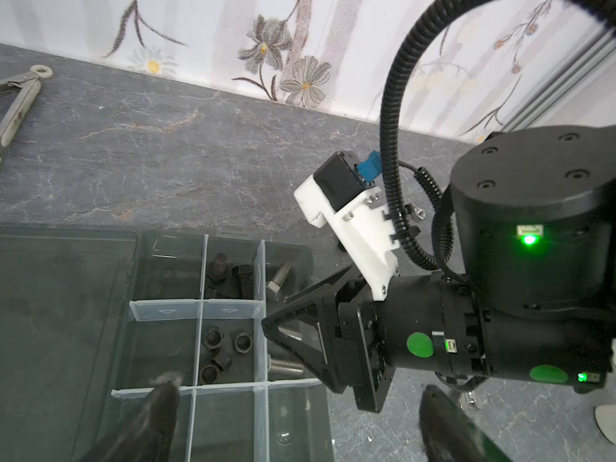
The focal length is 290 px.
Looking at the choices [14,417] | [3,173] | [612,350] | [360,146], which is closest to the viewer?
[612,350]

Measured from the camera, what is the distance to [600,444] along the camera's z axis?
44.8 centimetres

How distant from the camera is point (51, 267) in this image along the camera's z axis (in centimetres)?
29.7

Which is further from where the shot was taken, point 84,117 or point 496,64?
point 496,64

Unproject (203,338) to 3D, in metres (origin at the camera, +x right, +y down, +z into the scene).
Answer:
(-0.117, 0.112, 0.318)

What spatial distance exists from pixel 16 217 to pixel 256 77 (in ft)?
1.421

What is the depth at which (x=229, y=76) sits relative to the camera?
553 mm

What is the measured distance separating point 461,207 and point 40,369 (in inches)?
14.18

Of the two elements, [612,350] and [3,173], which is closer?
[612,350]

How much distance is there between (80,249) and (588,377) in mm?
427

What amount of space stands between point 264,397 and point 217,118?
417 millimetres

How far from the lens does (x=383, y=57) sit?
0.594m

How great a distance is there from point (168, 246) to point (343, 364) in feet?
0.817

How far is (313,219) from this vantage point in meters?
0.199

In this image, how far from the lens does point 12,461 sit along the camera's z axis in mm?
224

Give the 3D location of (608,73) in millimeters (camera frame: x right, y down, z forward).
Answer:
(653, -322, 650)

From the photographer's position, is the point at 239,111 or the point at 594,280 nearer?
the point at 594,280

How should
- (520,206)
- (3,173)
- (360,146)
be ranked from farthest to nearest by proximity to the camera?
(360,146), (3,173), (520,206)

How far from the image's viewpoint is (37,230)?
0.307 metres

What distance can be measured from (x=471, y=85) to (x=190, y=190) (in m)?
0.678

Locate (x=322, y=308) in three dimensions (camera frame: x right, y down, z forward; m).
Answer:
(0.009, 0.046, 0.184)

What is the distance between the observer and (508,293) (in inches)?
5.07

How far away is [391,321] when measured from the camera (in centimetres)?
17.8
